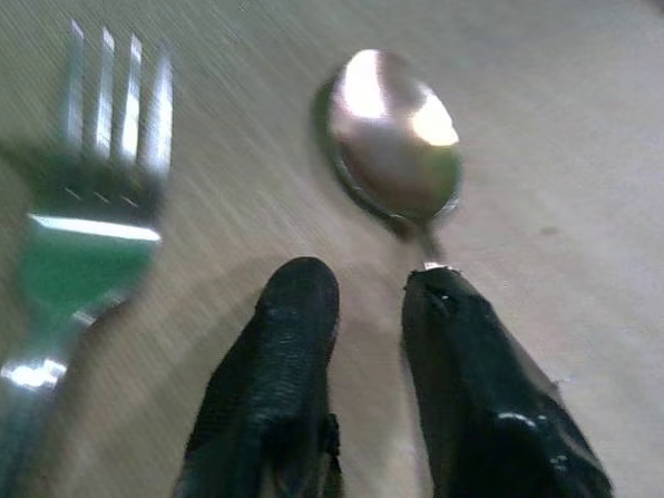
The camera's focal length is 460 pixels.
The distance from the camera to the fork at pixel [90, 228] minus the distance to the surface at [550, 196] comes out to -5 centimetres.
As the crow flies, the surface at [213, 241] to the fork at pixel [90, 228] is 3 centimetres.
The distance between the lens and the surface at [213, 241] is 11 centimetres.
